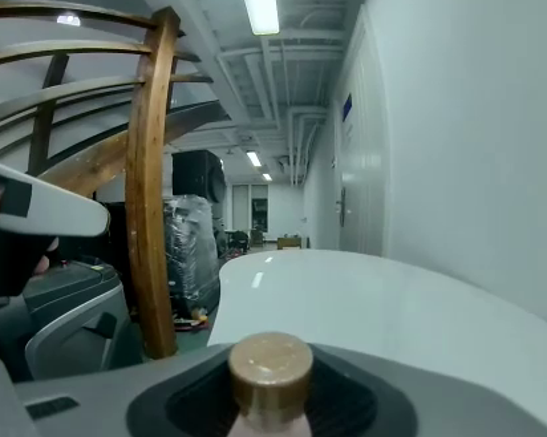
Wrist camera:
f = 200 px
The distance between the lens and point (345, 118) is 1.46 m.
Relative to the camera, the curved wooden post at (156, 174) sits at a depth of 0.98 m.
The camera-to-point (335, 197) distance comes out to 1.89 m.
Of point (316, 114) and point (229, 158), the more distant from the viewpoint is point (229, 158).
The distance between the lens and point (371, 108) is 0.95 m.
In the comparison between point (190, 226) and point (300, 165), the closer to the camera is point (190, 226).
